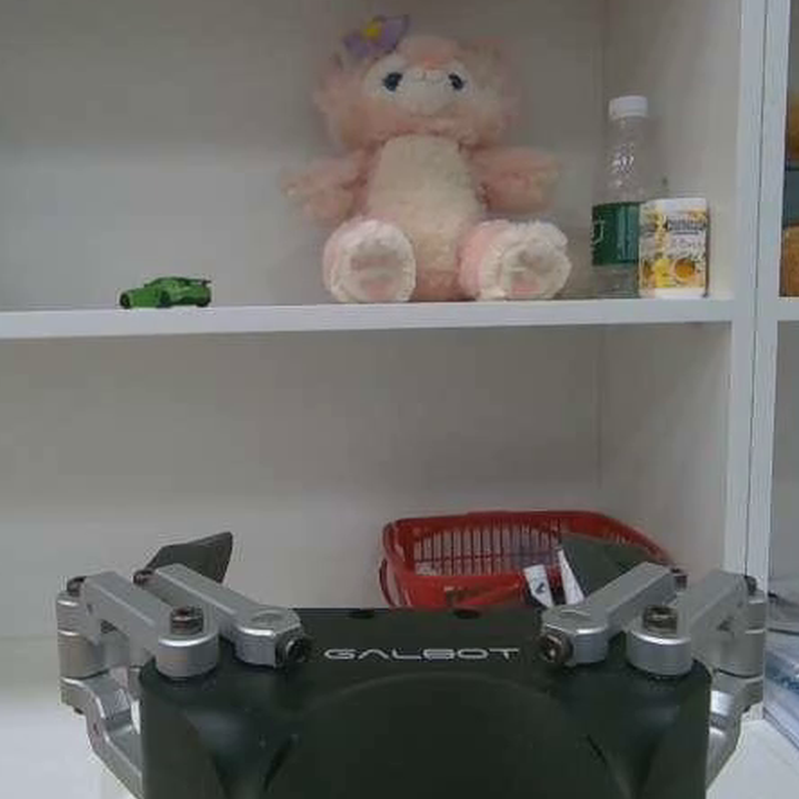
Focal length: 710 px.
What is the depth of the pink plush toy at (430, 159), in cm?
63.3
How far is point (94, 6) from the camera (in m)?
0.70
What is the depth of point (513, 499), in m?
0.79
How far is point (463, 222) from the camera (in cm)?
60.7
